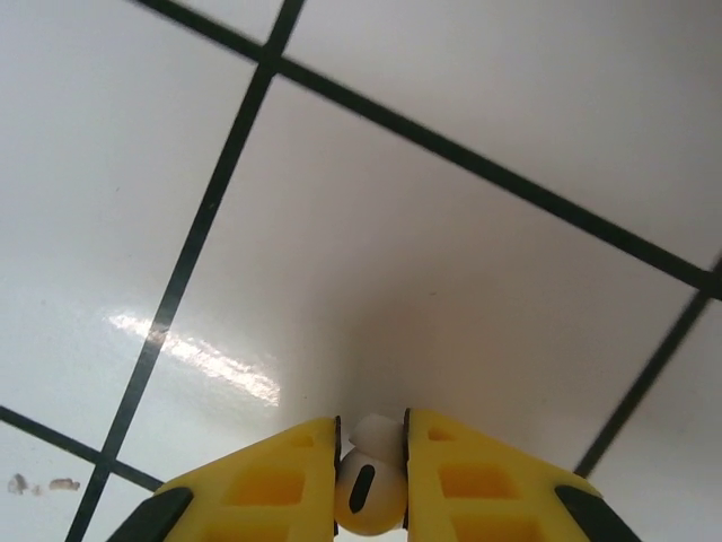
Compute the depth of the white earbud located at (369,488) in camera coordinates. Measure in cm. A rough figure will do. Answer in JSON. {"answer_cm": 8}
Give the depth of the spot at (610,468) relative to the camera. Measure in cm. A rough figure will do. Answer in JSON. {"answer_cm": 10}
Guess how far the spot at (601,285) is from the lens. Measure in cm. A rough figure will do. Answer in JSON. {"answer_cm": 9}
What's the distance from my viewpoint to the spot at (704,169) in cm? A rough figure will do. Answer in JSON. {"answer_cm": 9}
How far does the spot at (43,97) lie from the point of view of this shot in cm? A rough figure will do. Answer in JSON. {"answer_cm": 9}
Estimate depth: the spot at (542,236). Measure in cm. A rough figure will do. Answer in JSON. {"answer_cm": 9}
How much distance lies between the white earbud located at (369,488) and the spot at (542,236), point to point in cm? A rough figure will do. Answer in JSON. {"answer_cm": 6}
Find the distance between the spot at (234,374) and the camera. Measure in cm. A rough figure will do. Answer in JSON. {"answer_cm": 10}
